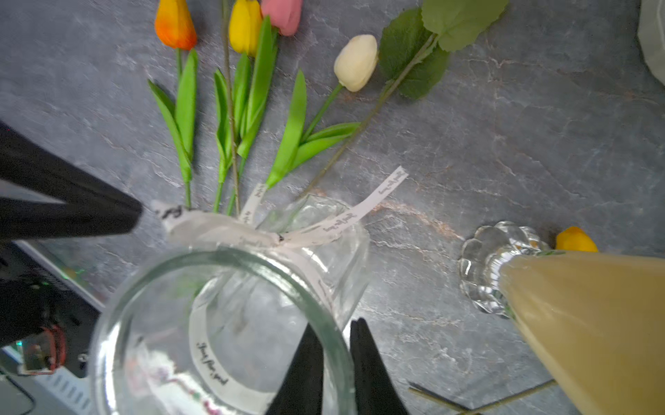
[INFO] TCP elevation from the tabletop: 15.9 cm.
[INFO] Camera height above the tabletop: 25.1 cm.
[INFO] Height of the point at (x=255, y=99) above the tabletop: 1.8 cm.
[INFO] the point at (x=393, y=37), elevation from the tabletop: 3.0 cm.
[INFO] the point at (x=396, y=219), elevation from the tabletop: 0.0 cm.
